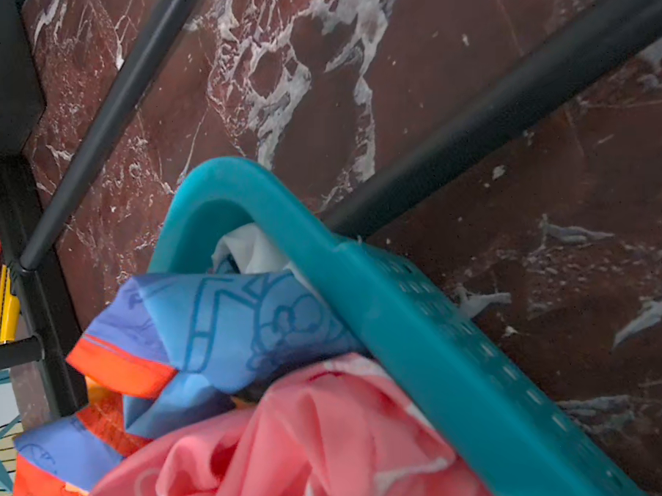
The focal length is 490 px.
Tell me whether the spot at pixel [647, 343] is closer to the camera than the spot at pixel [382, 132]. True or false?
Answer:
True
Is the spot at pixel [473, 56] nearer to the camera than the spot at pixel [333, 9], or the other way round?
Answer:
The spot at pixel [473, 56]
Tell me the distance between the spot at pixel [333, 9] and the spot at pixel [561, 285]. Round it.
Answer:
6 inches
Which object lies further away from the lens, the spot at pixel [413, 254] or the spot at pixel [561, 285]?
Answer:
The spot at pixel [413, 254]
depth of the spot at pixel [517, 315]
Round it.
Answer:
8 inches
